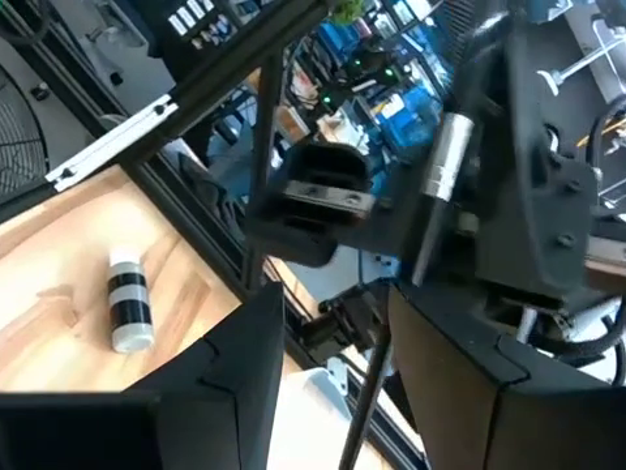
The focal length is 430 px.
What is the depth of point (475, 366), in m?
0.07
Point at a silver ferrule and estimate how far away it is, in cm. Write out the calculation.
Pixel: (457, 125)
Edges: (433, 197), (460, 115)
Size in the image = sqrt((460 - 433)**2 + (197 - 115)**2) = 86 px
Real size ~ 2.1 cm
Depth = focal length * real size / size in the image = 430 * 2.1 / 86 = 10.5 cm
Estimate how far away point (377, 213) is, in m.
0.16
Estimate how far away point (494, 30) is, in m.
0.10
